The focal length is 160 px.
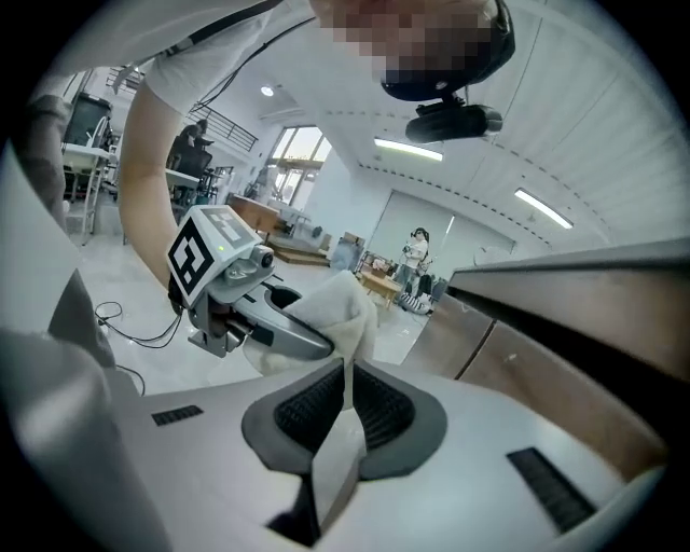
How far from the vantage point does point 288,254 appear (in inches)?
128.51

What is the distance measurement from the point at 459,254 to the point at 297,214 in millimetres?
4673

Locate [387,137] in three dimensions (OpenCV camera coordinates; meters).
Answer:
(0.815, -2.951, 2.721)

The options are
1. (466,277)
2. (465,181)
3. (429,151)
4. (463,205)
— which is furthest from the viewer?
(463,205)

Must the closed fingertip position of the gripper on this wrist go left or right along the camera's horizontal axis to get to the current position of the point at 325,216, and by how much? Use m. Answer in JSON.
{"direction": "left", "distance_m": 0.753}

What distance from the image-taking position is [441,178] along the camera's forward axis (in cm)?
331.4

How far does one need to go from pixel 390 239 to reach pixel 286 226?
3.372 meters

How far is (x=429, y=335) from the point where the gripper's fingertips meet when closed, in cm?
52.6

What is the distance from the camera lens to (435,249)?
4199 mm

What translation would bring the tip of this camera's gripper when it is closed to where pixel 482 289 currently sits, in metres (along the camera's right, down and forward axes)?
(0.299, -0.031, 0.191)

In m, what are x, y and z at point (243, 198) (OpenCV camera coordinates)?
(-1.585, -1.211, 2.068)

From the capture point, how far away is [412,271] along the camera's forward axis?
310.8 centimetres

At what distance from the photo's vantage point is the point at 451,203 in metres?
3.788

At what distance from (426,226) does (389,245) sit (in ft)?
3.836

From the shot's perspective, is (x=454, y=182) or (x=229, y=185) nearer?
(x=454, y=182)

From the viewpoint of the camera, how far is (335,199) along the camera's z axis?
16.227ft

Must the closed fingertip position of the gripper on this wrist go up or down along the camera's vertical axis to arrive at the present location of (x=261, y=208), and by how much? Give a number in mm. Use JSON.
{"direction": "up", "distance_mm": 1184}

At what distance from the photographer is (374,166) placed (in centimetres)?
421.4

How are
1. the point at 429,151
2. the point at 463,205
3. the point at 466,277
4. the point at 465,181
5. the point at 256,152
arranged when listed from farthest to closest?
the point at 256,152 → the point at 463,205 → the point at 465,181 → the point at 429,151 → the point at 466,277

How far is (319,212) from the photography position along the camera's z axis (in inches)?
202.47

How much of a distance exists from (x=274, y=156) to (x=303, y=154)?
1.740 m

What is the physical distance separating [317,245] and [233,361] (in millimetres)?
4668

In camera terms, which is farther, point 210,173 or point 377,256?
point 377,256

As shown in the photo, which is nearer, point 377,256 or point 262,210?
point 262,210

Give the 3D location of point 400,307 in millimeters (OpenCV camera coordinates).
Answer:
(1129, 622, 3420)

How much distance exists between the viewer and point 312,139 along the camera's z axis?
5498 mm

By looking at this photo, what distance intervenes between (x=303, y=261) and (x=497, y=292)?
353.4 cm
